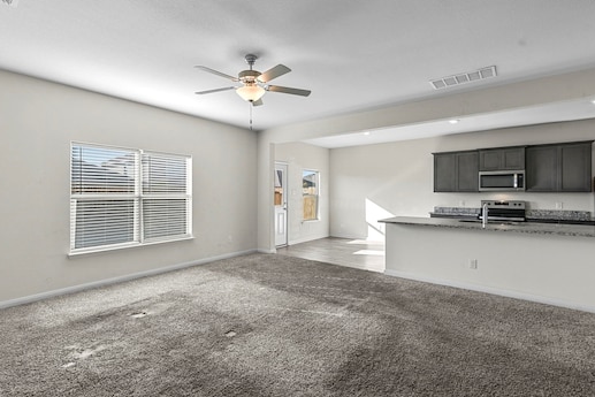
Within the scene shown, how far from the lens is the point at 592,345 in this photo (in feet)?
9.37

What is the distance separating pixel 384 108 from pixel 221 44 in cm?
302

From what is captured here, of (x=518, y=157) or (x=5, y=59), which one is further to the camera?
(x=518, y=157)

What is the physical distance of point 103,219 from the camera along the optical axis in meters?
4.39

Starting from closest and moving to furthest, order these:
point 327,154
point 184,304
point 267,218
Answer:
point 184,304, point 267,218, point 327,154

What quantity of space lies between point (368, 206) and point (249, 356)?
668 centimetres

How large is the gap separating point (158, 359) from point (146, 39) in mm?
2705

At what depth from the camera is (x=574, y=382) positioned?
2.29 m

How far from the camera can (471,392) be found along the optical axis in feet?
7.03

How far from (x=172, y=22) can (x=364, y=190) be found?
700 centimetres

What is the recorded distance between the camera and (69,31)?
262 centimetres

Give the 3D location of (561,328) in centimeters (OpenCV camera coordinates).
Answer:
(251, 124, 319)

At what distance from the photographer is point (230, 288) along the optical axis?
4.34m

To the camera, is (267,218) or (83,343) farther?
(267,218)

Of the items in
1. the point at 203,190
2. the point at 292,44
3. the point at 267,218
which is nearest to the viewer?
the point at 292,44

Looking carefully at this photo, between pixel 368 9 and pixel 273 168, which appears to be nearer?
pixel 368 9

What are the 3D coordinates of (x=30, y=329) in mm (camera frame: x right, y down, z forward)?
(-2526, 1236, 2960)

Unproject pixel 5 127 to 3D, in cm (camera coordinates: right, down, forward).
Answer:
(-329, -80, 346)

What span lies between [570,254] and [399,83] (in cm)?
278

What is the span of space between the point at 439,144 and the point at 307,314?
225 inches

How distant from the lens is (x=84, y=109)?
4.13 m

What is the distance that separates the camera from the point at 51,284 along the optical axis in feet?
12.7

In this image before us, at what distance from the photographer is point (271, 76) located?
2849 mm
